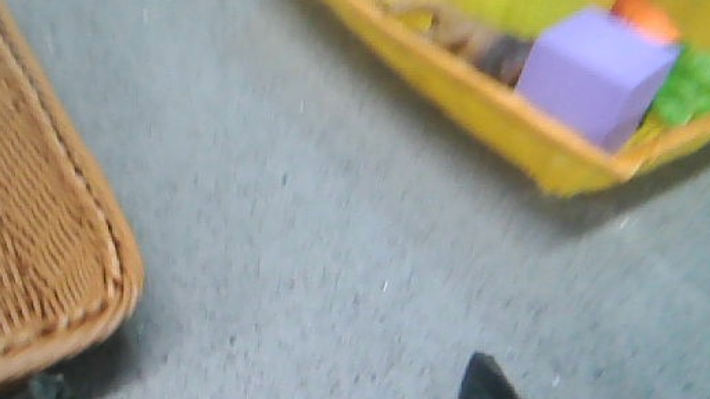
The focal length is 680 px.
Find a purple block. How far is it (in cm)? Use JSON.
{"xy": [592, 74], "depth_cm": 36.5}
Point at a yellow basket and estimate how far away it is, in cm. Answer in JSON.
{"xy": [565, 164], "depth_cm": 35.4}
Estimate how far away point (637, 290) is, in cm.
36.6
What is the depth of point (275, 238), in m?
0.370
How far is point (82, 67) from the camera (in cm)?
46.0
